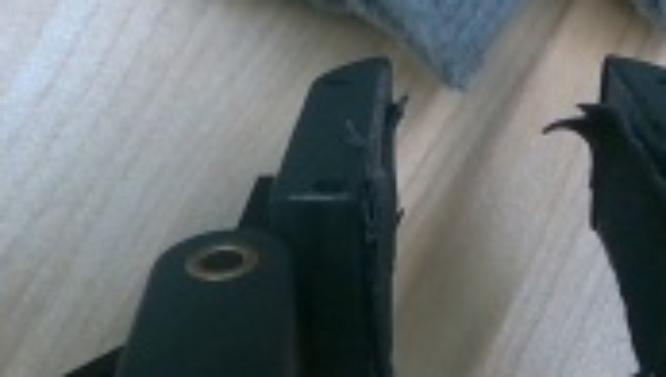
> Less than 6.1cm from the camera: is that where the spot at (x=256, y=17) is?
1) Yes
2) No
2
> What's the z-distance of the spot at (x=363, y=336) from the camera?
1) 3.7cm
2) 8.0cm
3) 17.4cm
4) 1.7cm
2
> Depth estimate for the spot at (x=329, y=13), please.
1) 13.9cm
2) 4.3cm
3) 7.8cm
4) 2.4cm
1
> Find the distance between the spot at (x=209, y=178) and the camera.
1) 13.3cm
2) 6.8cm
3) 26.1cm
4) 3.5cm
1
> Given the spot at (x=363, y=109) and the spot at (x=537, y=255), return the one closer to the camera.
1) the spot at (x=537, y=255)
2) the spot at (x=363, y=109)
2
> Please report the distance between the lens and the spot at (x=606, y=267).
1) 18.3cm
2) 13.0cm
2
